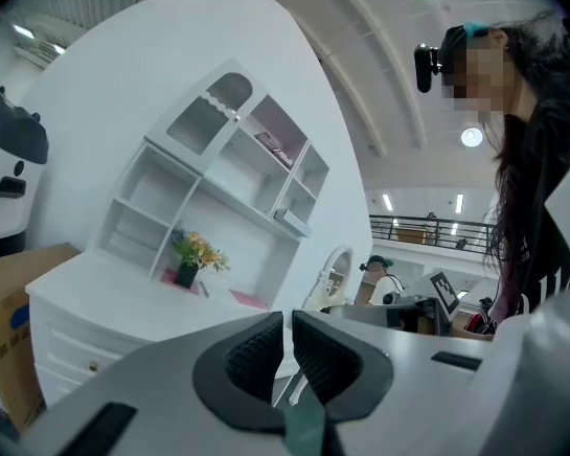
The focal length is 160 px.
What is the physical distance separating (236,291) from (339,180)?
1561 millimetres

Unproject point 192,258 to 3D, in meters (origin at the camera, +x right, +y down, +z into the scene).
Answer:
(-0.419, 0.138, 0.650)

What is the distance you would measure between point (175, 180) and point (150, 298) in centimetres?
62.5

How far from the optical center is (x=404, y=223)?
4327 mm

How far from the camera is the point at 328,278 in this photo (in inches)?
69.19

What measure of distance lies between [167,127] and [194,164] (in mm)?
206

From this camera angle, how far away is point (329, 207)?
165.5cm

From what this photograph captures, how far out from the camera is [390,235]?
4246 mm

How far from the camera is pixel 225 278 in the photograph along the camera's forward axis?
39.08 inches

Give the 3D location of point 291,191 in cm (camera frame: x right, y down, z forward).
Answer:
(4.7, -26.9, 116.3)

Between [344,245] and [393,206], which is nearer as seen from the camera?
[344,245]

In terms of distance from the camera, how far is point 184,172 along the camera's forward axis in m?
0.631

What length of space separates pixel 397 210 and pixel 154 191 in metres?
6.841

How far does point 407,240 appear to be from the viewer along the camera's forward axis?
13.062ft

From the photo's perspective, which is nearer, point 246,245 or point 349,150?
point 246,245

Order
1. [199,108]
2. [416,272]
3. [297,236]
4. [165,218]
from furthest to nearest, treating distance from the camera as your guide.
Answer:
[416,272] > [297,236] > [165,218] > [199,108]

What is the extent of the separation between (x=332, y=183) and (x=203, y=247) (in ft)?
4.747

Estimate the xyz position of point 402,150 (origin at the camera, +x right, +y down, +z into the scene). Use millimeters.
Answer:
(4132, -2808, 4602)

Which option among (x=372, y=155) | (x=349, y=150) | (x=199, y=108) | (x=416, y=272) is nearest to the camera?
(x=199, y=108)

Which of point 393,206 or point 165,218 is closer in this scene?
point 165,218

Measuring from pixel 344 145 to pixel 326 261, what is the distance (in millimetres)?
1428

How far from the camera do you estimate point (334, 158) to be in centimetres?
165.2

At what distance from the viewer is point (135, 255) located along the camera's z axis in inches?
24.88
